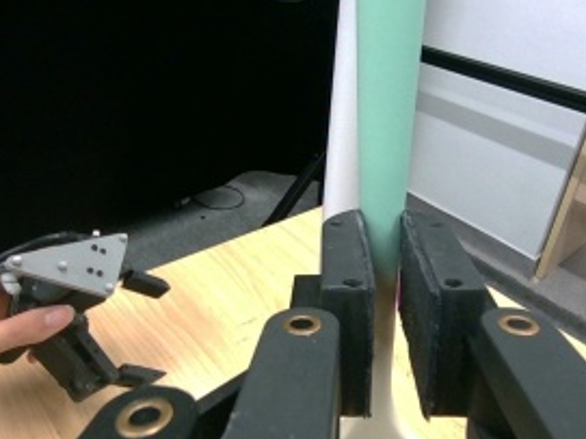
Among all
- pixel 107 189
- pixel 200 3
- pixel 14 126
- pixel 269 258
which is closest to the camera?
pixel 269 258

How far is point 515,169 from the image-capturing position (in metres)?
1.480

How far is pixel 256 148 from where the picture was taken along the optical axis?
1.880m

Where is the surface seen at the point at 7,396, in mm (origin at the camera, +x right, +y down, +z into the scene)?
(-256, 161, 450)

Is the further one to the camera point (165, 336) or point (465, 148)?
point (465, 148)

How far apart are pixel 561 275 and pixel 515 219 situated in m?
0.261

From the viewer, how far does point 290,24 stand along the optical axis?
1696 mm

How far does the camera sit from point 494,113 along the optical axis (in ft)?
4.866

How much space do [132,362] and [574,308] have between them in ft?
4.630

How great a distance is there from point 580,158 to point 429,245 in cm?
148.2

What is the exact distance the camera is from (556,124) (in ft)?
4.355

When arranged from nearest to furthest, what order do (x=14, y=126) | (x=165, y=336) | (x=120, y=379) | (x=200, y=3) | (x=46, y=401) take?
(x=120, y=379), (x=46, y=401), (x=165, y=336), (x=14, y=126), (x=200, y=3)

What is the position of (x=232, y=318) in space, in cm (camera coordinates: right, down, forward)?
(-6.6, 11.2, 53.8)

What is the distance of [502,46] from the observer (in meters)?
1.385

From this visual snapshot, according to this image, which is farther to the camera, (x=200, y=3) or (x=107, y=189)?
(x=107, y=189)

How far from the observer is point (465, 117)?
1.572 m

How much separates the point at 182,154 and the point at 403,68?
168.3 cm

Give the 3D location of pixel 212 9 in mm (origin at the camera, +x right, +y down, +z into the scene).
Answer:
(-248, -662, 1510)

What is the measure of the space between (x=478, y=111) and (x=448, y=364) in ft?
5.293

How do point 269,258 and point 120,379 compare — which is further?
point 269,258

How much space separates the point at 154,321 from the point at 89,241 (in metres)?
0.191

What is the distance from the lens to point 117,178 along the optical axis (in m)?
1.607

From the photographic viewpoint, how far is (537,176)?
1.427 m
